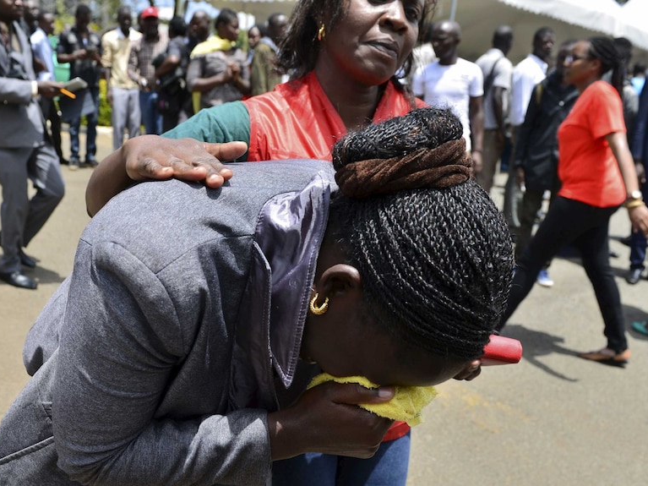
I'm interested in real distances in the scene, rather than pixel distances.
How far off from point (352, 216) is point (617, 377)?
12.4 ft

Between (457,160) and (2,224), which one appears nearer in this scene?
(457,160)

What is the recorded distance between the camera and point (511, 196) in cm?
675

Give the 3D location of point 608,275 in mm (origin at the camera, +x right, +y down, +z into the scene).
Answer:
(1886, 213, 4327)

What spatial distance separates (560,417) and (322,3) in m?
2.79

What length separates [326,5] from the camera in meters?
2.01

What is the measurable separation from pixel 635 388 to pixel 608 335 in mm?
404

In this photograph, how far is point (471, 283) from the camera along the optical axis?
110cm

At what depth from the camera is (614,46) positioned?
13.8 feet

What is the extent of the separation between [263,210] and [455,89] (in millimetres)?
5260

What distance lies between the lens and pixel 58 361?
114cm

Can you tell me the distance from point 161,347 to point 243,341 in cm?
18

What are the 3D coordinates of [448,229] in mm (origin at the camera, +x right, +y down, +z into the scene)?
(207, -23, 1083)

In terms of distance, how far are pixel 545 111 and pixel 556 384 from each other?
268 cm

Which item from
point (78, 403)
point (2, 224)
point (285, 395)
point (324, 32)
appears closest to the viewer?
point (78, 403)

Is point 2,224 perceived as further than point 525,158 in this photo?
No

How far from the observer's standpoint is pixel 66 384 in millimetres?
1096

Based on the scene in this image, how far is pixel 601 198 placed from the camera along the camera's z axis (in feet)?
13.4

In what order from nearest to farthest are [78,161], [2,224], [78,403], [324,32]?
[78,403], [324,32], [2,224], [78,161]

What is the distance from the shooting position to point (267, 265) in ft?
3.70

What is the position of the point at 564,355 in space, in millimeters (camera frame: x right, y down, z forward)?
(1688, 788, 4574)

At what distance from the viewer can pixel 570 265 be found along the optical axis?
6.74 m
